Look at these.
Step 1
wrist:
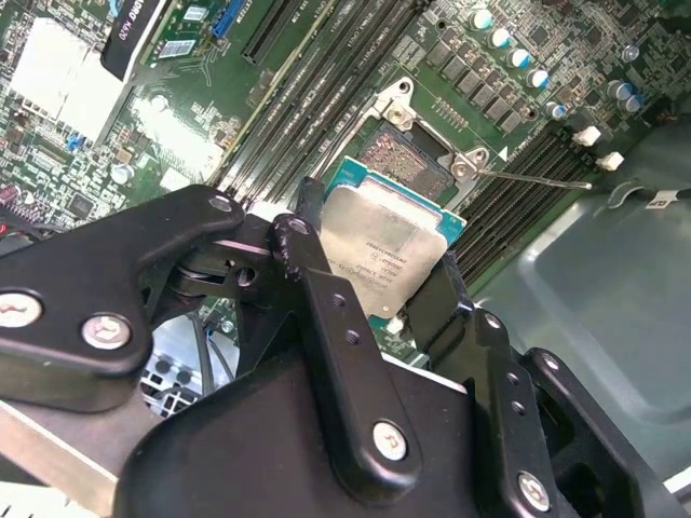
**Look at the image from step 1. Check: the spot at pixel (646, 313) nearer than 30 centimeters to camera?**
yes

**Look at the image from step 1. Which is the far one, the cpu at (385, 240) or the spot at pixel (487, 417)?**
cpu at (385, 240)

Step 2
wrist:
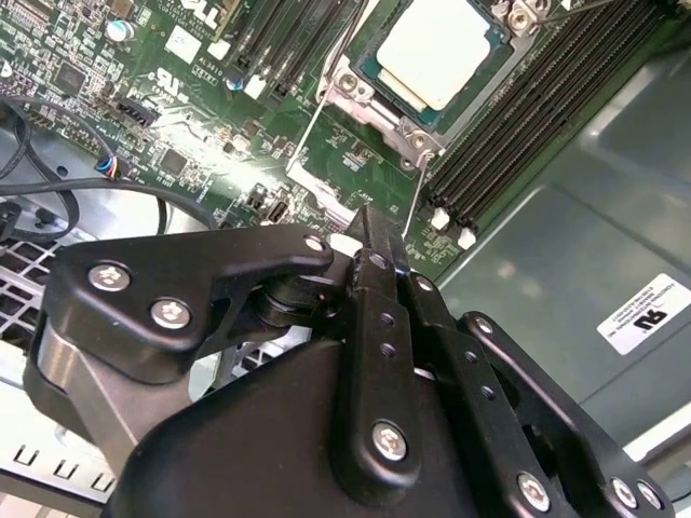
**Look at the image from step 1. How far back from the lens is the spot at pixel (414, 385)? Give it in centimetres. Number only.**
8.6

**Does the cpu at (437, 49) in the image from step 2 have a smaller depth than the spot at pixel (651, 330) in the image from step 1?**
no

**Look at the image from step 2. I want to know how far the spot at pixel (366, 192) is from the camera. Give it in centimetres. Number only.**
24.0

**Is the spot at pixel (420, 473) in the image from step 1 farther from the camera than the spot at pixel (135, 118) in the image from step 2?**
no

